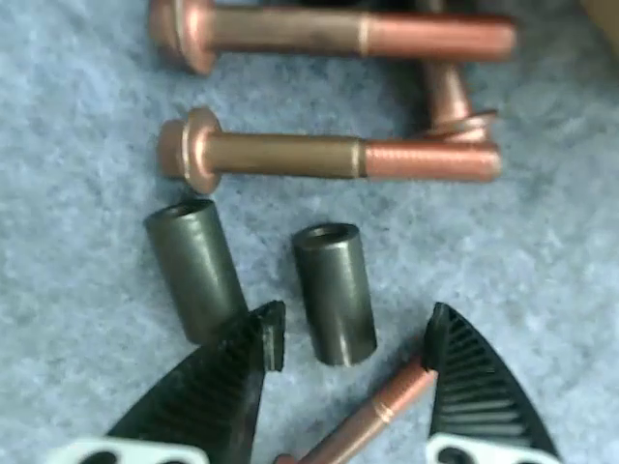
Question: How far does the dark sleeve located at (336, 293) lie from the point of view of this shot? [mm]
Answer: 108 mm

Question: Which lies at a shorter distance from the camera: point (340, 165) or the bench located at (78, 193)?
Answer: point (340, 165)

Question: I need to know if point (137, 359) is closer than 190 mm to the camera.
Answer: yes

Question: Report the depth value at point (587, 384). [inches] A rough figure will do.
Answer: 5 in

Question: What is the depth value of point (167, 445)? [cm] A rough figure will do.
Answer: 8 cm

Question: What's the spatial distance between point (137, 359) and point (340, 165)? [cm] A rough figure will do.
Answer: 9 cm

